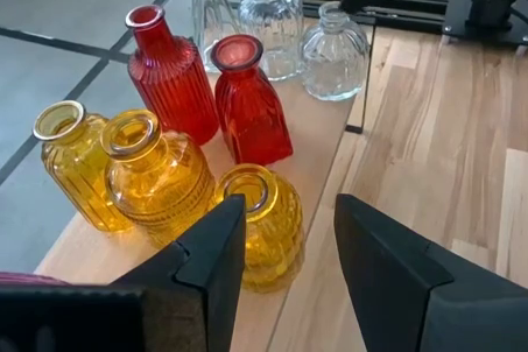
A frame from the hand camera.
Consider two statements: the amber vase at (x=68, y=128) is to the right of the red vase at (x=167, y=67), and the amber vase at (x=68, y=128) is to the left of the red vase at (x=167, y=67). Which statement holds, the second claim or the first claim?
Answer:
the second claim
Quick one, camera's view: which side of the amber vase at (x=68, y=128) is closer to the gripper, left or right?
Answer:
right
